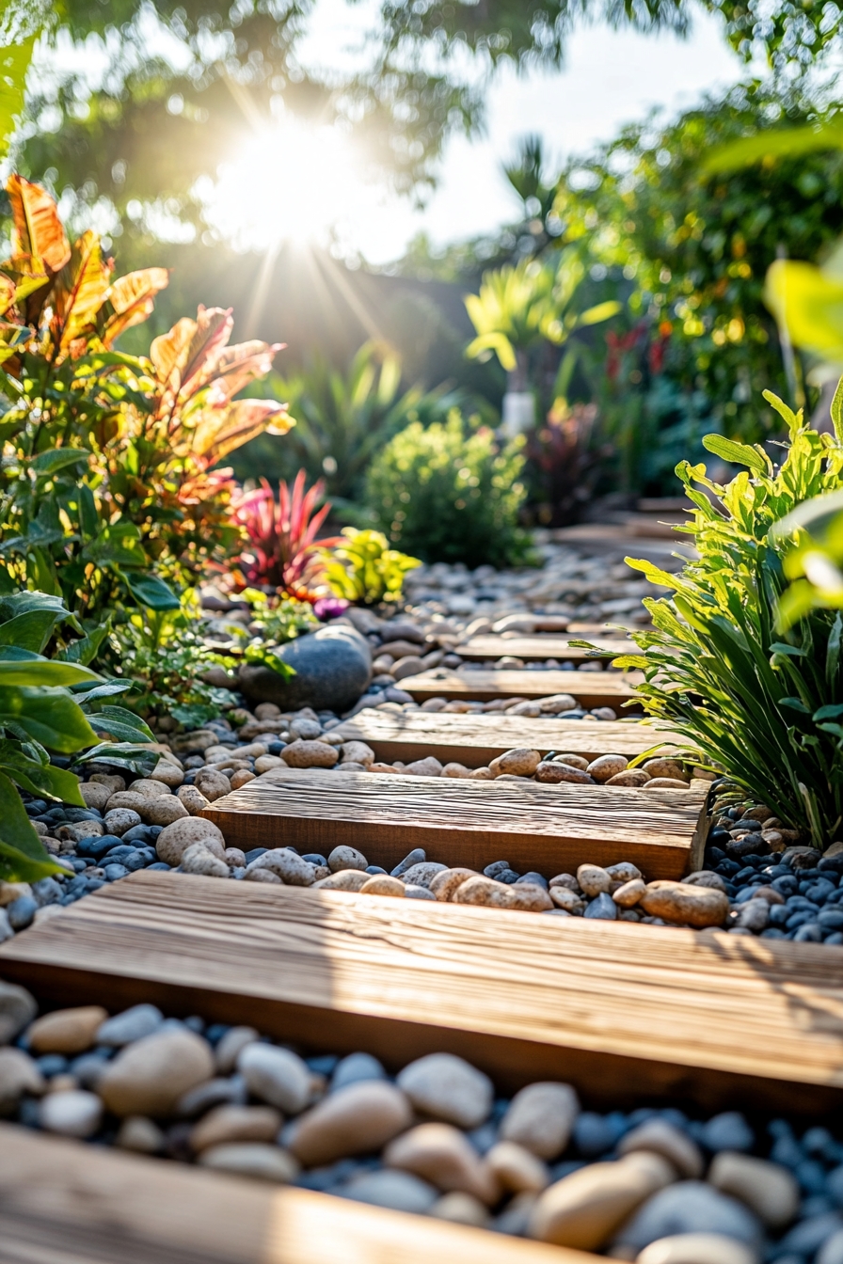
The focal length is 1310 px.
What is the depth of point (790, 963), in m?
1.345
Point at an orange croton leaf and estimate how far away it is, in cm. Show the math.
Position in the image: (37, 224)
Edges: (14, 175), (58, 269)
Size in the image = sqrt((58 - 14)^2 + (269 - 175)^2) = 104 px
Actual size ≈ 15.1 cm
Depth = focal length * actual size / size in the image = 1310 * 15.1 / 104 = 190.2 cm
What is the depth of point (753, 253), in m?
4.153
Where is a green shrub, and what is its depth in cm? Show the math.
Position in the image: (450, 495)
Edges: (379, 455), (527, 537)
Size in the image = sqrt((527 - 379)^2 + (537 - 455)^2) = 169 px
Actual size ≈ 53.6 cm
Depth = focal length * actual size / size in the image = 1310 * 53.6 / 169 = 415.5 cm
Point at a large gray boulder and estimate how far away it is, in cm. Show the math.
Position in the image: (315, 671)
Edges: (242, 691), (371, 656)
Size in the image = sqrt((371 - 242)^2 + (691 - 656)^2) = 134 px
Actual size ≈ 24.4 cm
Depth = focal length * actual size / size in the image = 1310 * 24.4 / 134 = 238.5 cm
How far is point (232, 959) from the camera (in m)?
1.357
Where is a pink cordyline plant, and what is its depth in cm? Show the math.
Position in the image: (283, 537)
Edges: (278, 484), (291, 595)
Size in the image = sqrt((291 - 278)^2 + (595 - 484)^2) = 112 px
Actual size ≈ 26.0 cm
Depth = focal length * actual size / size in the image = 1310 * 26.0 / 112 = 304.1 cm
